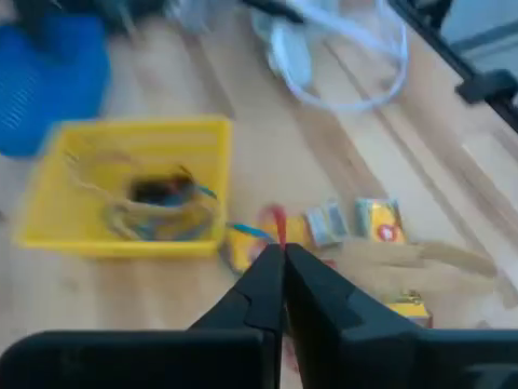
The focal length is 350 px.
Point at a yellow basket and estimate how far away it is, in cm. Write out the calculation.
Location: (63, 226)
Edges: (30, 186), (227, 186)
Apparent size = 227 − 30 = 197 px
Physical size ≈ 15.4 cm
Distance from the camera = focal length × physical size ÷ apparent size = 350 × 15.4 ÷ 197 = 27.4 cm
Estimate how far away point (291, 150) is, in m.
0.333
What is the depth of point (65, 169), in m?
0.295
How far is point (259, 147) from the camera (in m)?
0.338
